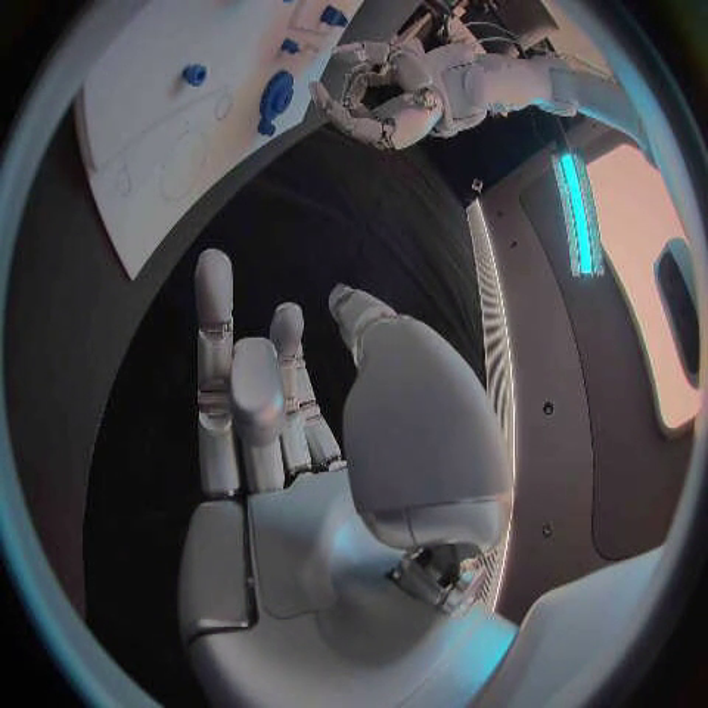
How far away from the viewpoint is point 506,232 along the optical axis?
1.861 m

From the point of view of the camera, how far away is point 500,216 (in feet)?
6.526

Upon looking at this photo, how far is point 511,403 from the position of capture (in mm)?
1390
